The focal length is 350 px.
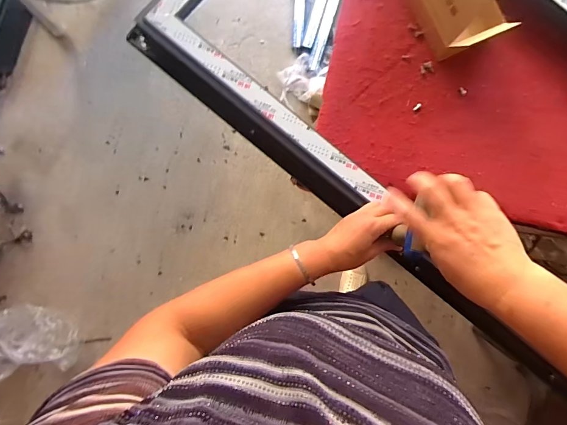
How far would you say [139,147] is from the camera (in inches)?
55.63

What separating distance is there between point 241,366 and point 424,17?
64.9cm

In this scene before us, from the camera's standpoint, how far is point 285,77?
1.418 meters

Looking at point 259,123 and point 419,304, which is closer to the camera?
point 259,123

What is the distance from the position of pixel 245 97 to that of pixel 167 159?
95.0cm

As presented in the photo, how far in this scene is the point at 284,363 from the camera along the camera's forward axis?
0.262 meters

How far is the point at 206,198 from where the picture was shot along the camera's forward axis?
142.8cm

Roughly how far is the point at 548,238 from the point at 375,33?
41.16 inches

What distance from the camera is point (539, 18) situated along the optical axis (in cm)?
57.5

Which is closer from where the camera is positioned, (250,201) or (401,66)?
(401,66)

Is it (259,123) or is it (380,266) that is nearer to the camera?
(259,123)

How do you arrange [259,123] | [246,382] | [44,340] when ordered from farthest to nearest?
[44,340] > [259,123] > [246,382]

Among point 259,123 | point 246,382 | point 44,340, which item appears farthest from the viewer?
point 44,340

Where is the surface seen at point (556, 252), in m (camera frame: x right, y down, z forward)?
(0.975, 0.142, 1.176)

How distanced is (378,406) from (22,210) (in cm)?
154.7

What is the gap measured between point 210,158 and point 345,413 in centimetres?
128.4

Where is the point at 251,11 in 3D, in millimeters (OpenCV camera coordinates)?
(-129, -830, 1459)

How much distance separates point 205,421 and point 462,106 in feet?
2.050

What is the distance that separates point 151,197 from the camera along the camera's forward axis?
1.418 m

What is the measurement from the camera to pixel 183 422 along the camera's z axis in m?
0.222

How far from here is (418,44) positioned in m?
0.620

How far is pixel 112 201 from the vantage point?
4.611 ft

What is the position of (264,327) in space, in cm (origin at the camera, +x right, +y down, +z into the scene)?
(-1.5, 9.7, 29.7)
